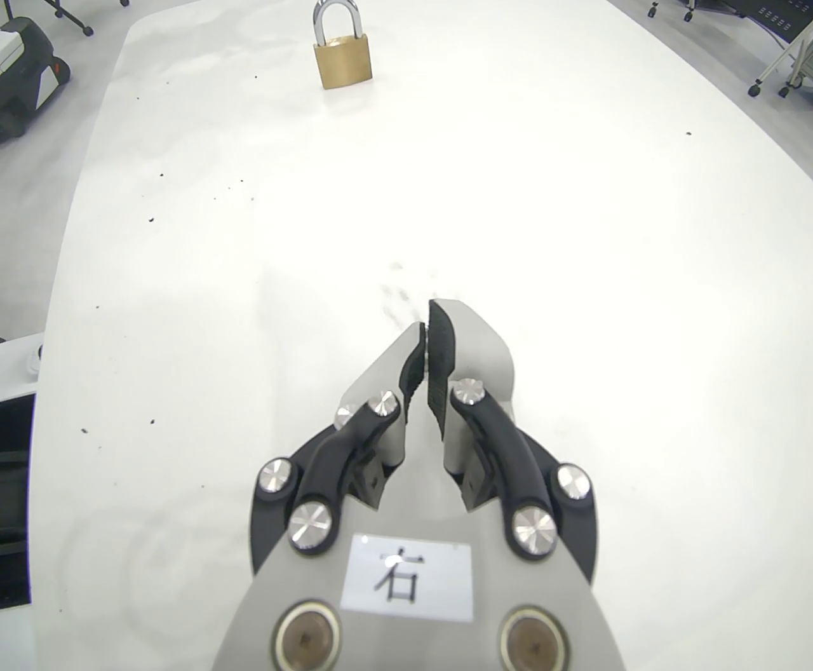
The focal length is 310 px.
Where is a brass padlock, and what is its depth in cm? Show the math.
Position in the image: (343, 59)
Endpoints: (314, 46), (367, 38)
Apparent size = sqrt((367 - 314)**2 + (46 - 38)**2) = 54 px
True size ~ 4.4 cm
Distance = focal length * true size / apparent size = 310 * 4.4 / 54 = 25.3 cm
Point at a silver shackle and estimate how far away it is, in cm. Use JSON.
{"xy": [354, 14], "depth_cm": 22.5}
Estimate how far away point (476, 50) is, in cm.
28.6
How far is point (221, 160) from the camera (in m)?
0.227
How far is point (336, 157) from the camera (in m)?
0.222
